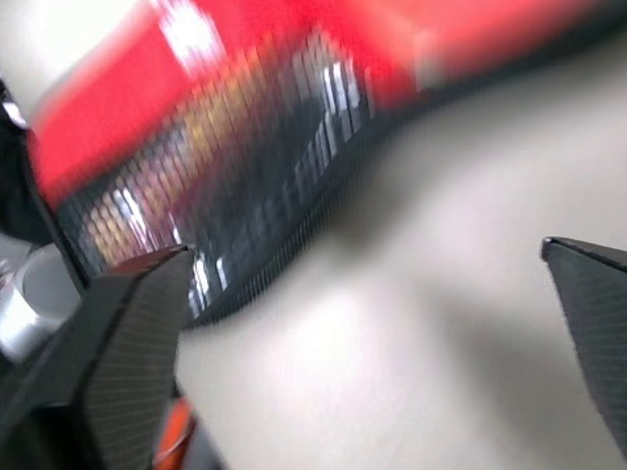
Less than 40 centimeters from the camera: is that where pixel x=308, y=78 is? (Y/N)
Y

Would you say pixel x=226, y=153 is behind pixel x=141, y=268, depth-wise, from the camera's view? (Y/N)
Y

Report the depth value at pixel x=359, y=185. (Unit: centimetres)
16.8 centimeters

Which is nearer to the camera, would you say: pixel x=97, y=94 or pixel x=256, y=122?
Pixel x=256, y=122

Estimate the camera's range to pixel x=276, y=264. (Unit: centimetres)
16.9 centimeters

